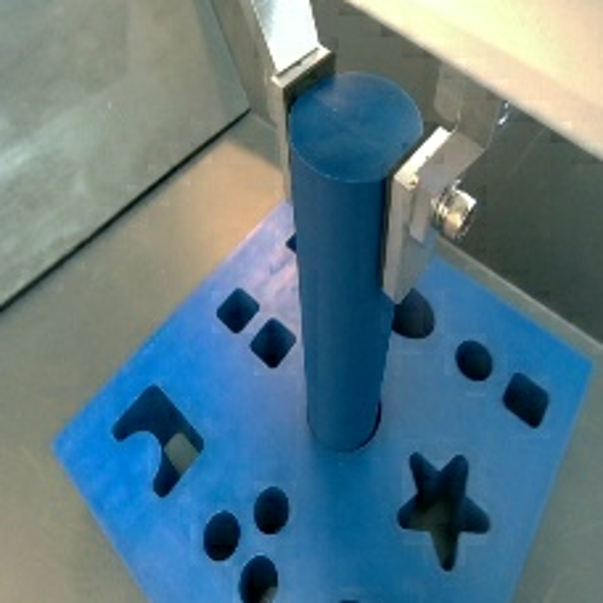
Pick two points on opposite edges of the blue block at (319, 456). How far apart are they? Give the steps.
Real size ≈ 24.1 cm
Edge pixels: (109, 381), (532, 534)
Size in pixels = sqrt((532 - 109)^2 + (534 - 381)^2) = 450 px
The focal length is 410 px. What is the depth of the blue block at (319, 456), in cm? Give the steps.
Distance from the camera = focal length * real size / size in pixels = 410 * 24.1 / 450 = 22.0 cm
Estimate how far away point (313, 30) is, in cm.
12.4
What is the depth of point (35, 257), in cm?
35.2
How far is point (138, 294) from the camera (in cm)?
34.6
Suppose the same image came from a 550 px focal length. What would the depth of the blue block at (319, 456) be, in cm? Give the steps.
Distance from the camera = focal length * real size / size in pixels = 550 * 24.1 / 450 = 29.5 cm
